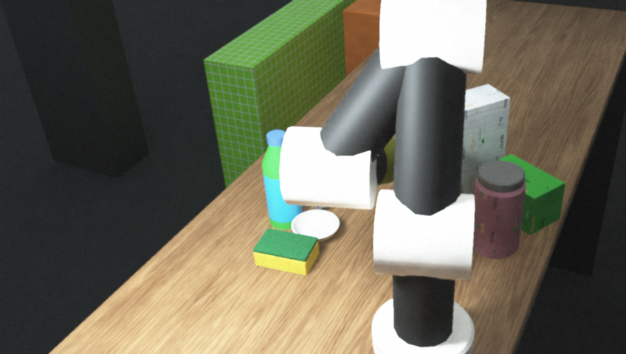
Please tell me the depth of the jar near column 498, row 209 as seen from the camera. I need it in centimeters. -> 96.5 cm
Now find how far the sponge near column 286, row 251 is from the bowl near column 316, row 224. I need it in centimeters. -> 11.1 cm
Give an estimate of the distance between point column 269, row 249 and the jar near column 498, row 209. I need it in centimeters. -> 34.2 cm
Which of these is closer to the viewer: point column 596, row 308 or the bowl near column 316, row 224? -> the bowl near column 316, row 224
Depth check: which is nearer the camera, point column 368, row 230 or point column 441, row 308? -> point column 441, row 308
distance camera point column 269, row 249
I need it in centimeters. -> 102.8 cm
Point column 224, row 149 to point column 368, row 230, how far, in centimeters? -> 166.4 cm
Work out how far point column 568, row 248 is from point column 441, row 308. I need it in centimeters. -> 162.1 cm
